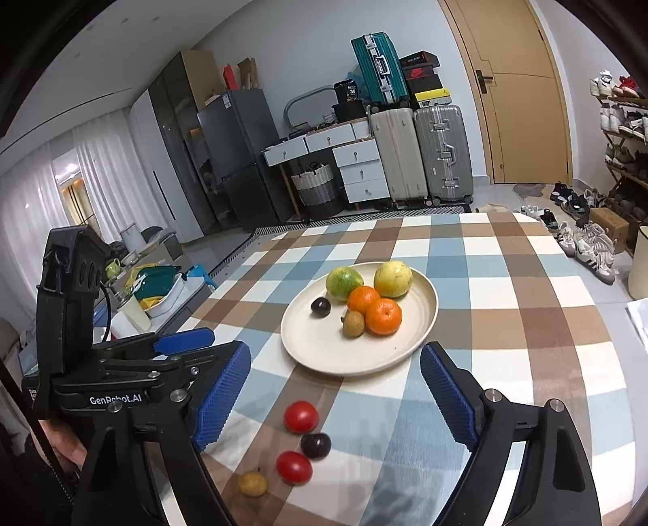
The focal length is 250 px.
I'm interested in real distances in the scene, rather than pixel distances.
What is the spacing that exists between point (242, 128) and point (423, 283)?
2.643 metres

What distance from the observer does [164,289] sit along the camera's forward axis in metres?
0.790

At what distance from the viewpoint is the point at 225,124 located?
2.126 metres

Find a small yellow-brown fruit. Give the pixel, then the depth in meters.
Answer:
(252,484), 0.151 meters

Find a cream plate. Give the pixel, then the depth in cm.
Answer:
[316, 352], 29.2 cm

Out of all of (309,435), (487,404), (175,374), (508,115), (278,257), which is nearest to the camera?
(487,404)

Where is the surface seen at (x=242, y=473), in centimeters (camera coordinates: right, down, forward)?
(-9.3, 19.1, 17.8)

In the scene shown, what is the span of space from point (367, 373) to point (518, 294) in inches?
8.98

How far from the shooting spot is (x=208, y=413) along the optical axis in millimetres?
68

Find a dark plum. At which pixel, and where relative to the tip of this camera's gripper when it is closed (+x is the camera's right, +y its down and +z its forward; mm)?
[316, 445], offset (-18, 104, 49)

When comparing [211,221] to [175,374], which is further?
[211,221]

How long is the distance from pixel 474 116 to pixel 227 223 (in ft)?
11.363

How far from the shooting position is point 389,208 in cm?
219.5

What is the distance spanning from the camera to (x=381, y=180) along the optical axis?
2.055 meters

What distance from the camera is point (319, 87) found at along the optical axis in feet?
6.955

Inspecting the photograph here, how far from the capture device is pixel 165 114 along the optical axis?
236.5 centimetres

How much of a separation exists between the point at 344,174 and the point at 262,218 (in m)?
1.174

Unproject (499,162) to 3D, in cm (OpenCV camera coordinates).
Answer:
(181.0, -131.8, 209.1)

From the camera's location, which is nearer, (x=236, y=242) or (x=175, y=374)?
(x=175, y=374)

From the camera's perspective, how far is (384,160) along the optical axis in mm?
1913

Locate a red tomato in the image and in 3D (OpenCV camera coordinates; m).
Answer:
[301,417], at (-0.032, 0.125, 0.201)
